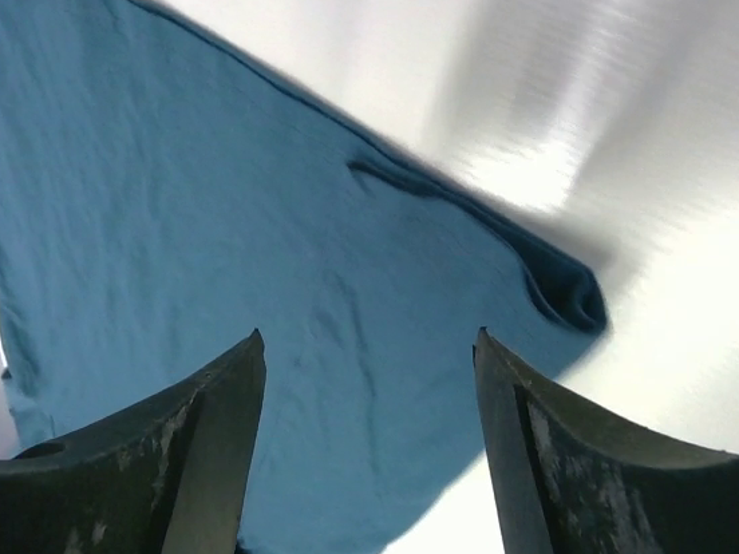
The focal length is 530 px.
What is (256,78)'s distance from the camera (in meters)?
0.21

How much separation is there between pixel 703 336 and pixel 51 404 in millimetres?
593

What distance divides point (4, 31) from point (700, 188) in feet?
1.04

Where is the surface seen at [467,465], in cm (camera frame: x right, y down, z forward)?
(5.3, 10.2, 28.1)

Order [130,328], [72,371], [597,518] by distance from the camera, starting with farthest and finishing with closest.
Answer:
[72,371]
[130,328]
[597,518]

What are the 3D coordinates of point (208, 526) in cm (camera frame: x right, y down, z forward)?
(-3.2, 4.9, 10.3)

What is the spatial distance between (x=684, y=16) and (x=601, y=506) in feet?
0.43

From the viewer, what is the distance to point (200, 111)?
0.769ft

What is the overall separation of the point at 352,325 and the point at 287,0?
5.76 inches

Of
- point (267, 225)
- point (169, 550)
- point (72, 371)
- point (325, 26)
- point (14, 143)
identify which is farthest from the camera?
point (72, 371)

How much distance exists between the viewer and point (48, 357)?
48.4cm

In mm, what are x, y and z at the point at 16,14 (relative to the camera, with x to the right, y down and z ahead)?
(-167, -125, 254)

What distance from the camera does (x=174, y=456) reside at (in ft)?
0.29

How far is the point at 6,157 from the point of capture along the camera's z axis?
0.33m

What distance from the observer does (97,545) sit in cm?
6.5

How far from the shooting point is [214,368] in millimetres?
119

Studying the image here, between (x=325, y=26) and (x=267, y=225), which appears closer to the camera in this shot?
(x=325, y=26)

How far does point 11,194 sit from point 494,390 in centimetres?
36.2

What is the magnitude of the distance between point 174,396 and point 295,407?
0.784 ft

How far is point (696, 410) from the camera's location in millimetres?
195

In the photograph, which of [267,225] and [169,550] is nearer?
[169,550]

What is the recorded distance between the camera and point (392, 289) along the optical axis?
0.24 metres

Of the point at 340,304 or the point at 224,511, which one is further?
the point at 340,304
